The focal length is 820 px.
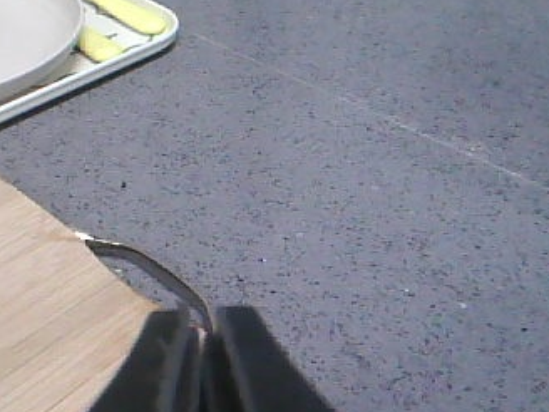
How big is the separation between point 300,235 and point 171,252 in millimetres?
66

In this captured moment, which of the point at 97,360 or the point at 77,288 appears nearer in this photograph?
the point at 97,360

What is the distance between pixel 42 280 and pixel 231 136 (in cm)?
16.2

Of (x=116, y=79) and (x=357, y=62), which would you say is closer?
(x=116, y=79)

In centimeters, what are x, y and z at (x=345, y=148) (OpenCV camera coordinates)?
(4.1, -3.3, 47.9)

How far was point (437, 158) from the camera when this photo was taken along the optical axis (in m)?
0.477

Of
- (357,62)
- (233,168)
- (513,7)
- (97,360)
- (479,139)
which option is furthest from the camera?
(513,7)

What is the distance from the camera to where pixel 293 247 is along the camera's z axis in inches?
16.19

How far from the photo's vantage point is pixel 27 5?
1.911ft

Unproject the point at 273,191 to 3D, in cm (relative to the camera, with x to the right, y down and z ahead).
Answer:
(-0.1, -0.8, 44.4)

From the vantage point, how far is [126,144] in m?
0.469

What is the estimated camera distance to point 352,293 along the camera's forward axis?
39.0 cm

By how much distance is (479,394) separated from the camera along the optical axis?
35.0cm

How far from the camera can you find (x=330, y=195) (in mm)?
445

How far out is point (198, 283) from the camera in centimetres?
38.7

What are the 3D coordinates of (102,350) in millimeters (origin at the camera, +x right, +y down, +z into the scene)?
(-70, 59, 332)

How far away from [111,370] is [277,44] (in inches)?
12.32

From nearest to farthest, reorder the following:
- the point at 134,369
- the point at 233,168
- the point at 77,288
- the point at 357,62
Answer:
the point at 134,369 < the point at 77,288 < the point at 233,168 < the point at 357,62

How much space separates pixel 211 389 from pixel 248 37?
1.595ft

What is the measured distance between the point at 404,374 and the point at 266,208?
11.8 centimetres

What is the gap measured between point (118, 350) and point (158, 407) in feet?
0.821

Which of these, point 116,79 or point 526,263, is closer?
point 526,263

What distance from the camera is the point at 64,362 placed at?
12.84 inches
